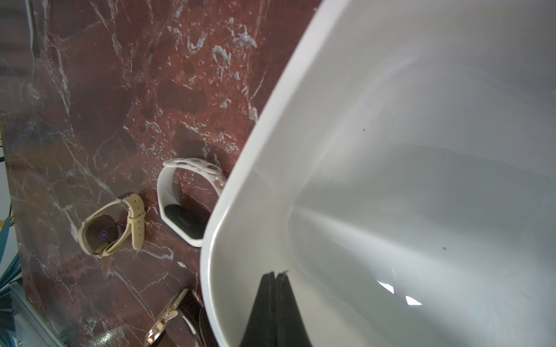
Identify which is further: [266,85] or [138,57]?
[138,57]

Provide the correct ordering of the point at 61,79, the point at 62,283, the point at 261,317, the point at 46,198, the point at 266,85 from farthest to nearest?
1. the point at 62,283
2. the point at 46,198
3. the point at 61,79
4. the point at 266,85
5. the point at 261,317

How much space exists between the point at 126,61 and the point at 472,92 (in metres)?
0.24

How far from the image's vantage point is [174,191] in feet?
0.58

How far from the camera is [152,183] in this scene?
0.18 m

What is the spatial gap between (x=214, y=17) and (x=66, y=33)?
0.20 meters

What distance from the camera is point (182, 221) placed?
0.521 ft

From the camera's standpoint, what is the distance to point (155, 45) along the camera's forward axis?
15.5 cm

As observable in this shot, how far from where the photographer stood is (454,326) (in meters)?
0.10

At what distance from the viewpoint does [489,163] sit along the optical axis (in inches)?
3.48

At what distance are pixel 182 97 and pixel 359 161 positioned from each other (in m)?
0.14

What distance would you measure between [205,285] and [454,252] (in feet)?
0.41

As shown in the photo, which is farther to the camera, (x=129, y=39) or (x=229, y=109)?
(x=129, y=39)

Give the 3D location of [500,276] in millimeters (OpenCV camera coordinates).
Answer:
(100, 43, 92)

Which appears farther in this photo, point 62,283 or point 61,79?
point 62,283

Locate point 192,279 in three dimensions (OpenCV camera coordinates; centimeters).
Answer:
(-8.1, 9.3, 18.6)

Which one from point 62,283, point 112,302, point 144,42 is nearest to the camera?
point 144,42

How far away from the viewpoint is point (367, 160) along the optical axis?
0.346 feet

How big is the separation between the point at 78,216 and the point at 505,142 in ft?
1.33

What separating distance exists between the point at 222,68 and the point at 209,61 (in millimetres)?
12

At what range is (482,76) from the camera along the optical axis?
0.08 meters

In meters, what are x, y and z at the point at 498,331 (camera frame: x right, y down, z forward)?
(0.104, 0.070, 0.097)

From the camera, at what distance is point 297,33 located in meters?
0.11
